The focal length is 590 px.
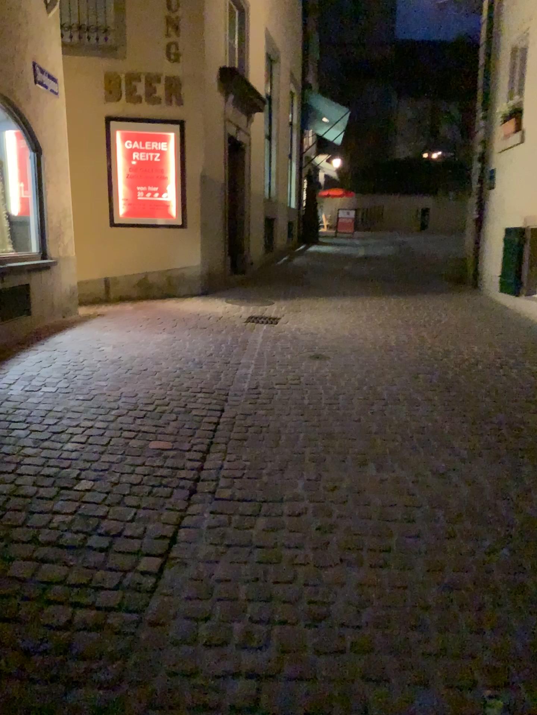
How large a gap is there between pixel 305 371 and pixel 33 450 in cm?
227

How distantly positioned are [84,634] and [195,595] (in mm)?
382

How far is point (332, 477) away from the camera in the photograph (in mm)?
2887

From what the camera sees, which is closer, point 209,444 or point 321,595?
point 321,595

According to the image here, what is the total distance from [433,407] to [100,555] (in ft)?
7.88

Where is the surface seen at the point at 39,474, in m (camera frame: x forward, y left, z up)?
(2.77, 1.07, -0.59)

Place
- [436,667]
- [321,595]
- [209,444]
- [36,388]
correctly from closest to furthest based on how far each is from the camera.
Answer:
[436,667] < [321,595] < [209,444] < [36,388]

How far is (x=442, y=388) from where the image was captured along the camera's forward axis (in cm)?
424

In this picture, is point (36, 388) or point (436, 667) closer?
point (436, 667)

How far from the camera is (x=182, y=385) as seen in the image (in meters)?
4.20

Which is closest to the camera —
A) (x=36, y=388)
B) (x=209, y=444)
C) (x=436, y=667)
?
(x=436, y=667)

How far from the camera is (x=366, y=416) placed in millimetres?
3727

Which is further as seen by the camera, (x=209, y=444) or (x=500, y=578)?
(x=209, y=444)

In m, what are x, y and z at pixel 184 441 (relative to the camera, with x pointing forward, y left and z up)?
(3.29, 0.46, -0.51)

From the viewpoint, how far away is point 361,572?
2.14 meters

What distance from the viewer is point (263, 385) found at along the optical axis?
4.33m

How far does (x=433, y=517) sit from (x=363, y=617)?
735 mm

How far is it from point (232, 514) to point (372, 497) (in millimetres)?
641

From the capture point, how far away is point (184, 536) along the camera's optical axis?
7.79 feet

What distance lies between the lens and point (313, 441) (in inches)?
131

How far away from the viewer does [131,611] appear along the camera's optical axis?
1929 millimetres

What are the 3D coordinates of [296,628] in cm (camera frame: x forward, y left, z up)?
(186, -9, -88)

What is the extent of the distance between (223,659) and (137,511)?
931 millimetres
